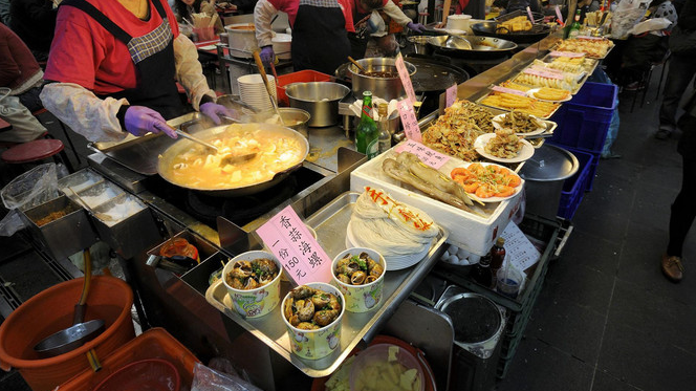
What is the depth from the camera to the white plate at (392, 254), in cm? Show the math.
Opposite edges: (345, 239), (427, 254)
True span across the line of sight ~ 31.9 cm
Span in the image = sqrt((427 - 345)**2 + (254 - 239)**2) = 83 px
Focal length ~ 380 px
Distance = focal length * true span / span in the image = 380 * 31.9 / 83 = 146.0 cm
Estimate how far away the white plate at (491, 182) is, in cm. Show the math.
Opposite edges: (453, 180), (523, 180)
True span across the line of sight ~ 31.9 cm
Span in the image = 523 - 453 = 70 px
Distance = focal length * true span / span in the image = 380 * 31.9 / 70 = 173.2 cm
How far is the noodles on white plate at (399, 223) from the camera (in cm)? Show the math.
Opposite edges: (353, 206), (436, 237)
True span across the line of sight ~ 34.9 cm
Span in the image = sqrt((436 - 353)**2 + (237 - 206)**2) = 89 px
Distance = focal length * true span / span in the image = 380 * 34.9 / 89 = 149.0 cm
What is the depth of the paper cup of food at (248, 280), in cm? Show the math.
Opposite edges: (251, 250), (251, 318)
True span across the line of sight ~ 22.8 cm
Span in the image = 318 - 250 = 68 px
Distance = focal length * true span / span in the image = 380 * 22.8 / 68 = 127.4 cm
